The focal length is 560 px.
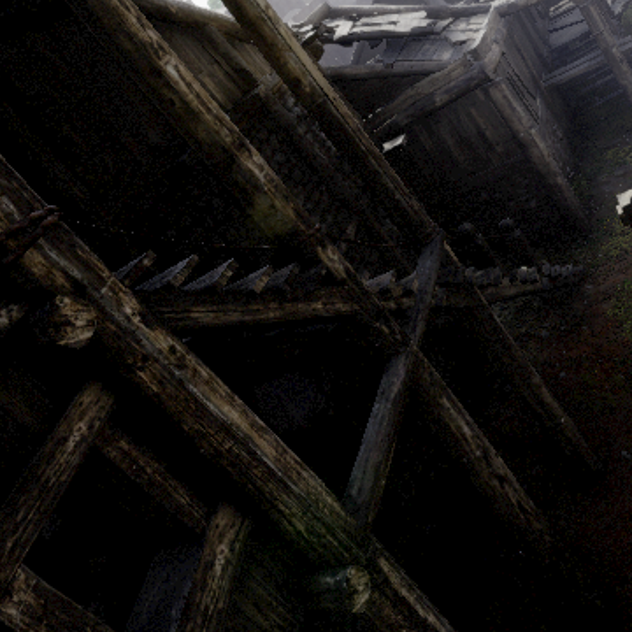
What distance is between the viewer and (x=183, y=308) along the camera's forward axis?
402 cm

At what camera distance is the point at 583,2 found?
1669cm

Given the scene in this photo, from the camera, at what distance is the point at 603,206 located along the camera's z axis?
51.3 ft

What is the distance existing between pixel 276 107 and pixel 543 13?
1979 cm

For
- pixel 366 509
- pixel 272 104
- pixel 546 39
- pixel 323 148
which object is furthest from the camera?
pixel 546 39

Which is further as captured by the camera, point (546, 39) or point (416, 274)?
point (546, 39)

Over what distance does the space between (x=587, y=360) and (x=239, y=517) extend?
9.93 m

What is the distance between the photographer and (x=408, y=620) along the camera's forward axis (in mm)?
4590

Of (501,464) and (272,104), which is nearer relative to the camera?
(501,464)

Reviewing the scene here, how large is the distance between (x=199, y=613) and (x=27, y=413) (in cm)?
157

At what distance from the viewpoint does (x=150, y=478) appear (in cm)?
348

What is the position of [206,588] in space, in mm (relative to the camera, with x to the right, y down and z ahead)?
(-689, 1674, 3481)

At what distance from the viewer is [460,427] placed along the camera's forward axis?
21.2 ft

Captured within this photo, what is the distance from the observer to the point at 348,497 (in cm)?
477

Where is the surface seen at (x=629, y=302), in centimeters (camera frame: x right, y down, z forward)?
(655, -31, 1235)

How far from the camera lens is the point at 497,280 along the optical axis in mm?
9032

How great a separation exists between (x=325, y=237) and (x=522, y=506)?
13.2 feet

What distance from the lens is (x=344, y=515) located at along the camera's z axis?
4.43m

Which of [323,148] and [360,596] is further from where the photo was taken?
[323,148]

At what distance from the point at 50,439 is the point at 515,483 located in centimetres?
555

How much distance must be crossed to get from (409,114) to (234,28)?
6498mm

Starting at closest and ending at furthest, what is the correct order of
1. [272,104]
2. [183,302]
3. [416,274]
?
[183,302] → [416,274] → [272,104]

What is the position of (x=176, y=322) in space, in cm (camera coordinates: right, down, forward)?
(-100, 4, 393)
